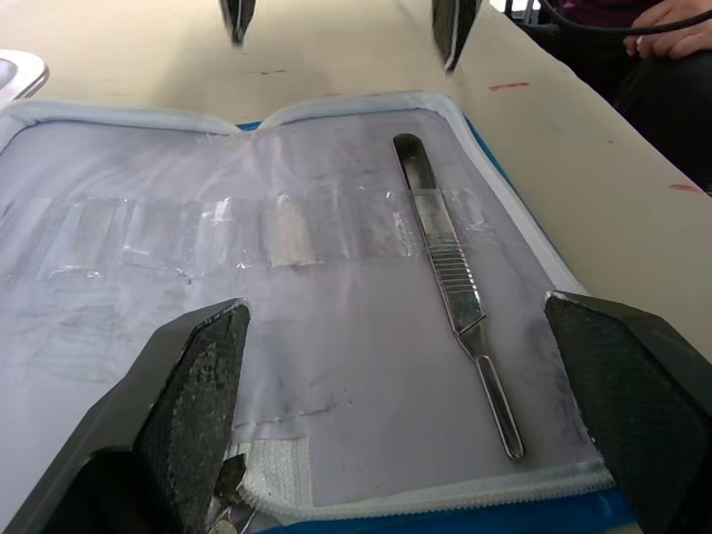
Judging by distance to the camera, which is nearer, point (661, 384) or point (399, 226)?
point (661, 384)

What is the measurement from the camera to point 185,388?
6.6 cm

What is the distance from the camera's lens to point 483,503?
7.6 cm

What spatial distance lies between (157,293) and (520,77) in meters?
0.19

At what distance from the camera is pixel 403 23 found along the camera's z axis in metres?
0.28

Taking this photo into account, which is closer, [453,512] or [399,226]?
[453,512]

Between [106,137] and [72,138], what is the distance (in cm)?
1.2

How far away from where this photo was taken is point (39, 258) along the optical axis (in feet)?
0.37

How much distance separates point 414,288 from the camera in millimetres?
111

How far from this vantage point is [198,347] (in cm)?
7.2

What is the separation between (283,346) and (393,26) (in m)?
0.25

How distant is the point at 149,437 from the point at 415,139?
0.424 feet

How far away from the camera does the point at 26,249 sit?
11.6 cm

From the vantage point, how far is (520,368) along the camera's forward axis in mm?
95

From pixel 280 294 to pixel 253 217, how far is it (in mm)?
31

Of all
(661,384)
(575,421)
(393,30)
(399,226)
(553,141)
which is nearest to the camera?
(661,384)

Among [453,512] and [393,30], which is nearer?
[453,512]

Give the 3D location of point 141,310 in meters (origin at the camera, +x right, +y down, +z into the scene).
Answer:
(-0.053, 0.011, 0.107)

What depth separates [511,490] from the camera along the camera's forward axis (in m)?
0.08

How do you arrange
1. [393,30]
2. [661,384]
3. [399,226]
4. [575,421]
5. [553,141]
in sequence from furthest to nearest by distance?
1. [393,30]
2. [553,141]
3. [399,226]
4. [575,421]
5. [661,384]

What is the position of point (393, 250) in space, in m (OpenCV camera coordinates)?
(0.010, -0.004, 0.120)

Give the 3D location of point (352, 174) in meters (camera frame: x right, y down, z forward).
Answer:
(-0.001, -0.030, 0.142)

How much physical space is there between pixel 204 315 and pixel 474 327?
6.0 centimetres
